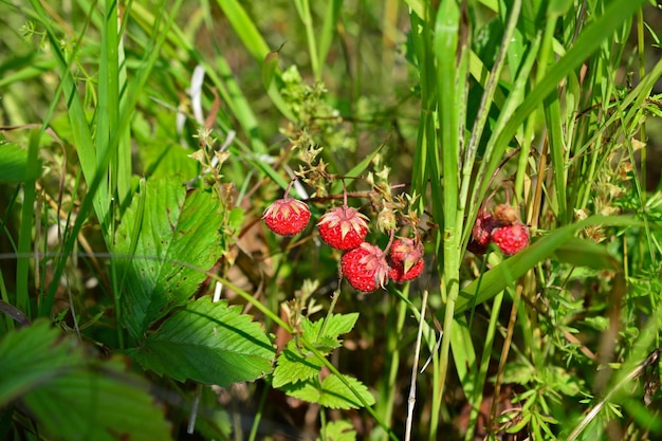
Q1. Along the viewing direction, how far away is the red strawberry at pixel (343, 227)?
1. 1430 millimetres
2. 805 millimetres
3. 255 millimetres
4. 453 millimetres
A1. 3

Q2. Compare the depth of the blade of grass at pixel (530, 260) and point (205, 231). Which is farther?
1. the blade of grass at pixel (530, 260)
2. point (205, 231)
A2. 2

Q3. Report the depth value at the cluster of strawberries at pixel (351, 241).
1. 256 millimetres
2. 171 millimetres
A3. 1

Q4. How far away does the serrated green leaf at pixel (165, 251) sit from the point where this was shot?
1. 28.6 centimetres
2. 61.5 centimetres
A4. 1

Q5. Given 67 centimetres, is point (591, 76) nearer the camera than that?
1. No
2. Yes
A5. 2

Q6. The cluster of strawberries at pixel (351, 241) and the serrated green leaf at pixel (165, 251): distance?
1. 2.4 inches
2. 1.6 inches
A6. 1

